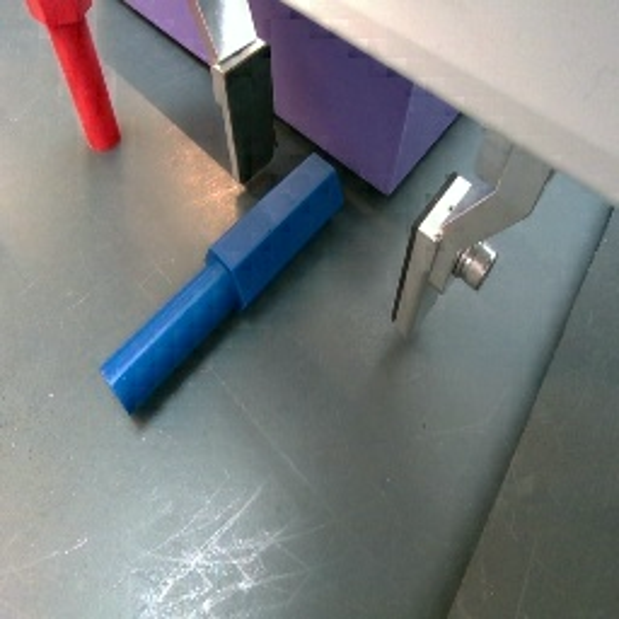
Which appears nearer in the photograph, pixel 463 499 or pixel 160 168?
pixel 463 499

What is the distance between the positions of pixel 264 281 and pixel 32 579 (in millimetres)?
92

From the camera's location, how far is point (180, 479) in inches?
4.49

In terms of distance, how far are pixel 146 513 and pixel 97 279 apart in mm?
73

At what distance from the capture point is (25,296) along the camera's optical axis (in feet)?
0.462

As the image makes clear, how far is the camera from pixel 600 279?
139 mm

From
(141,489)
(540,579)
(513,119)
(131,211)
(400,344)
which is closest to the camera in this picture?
(513,119)

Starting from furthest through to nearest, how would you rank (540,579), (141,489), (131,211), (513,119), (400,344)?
(131,211) > (400,344) > (141,489) > (540,579) > (513,119)

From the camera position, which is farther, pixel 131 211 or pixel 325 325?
pixel 131 211

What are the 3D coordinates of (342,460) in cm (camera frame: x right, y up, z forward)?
(1.2, -3.6, 11.9)

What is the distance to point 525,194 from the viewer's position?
0.282ft

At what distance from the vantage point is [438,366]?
0.445 feet

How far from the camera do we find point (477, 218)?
9.8cm

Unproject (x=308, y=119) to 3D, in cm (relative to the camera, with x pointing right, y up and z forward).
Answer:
(0.3, 6.6, 17.6)

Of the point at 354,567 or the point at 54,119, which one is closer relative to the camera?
the point at 354,567

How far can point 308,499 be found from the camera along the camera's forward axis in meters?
0.113

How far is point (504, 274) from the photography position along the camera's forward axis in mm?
156

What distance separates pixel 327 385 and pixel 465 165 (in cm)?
11.7

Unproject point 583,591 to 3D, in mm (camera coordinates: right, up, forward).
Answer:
(61, -46, 81)

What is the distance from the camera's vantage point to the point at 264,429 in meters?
0.122

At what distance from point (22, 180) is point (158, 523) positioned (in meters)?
0.137

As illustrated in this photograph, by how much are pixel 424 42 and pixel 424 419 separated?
0.293 ft
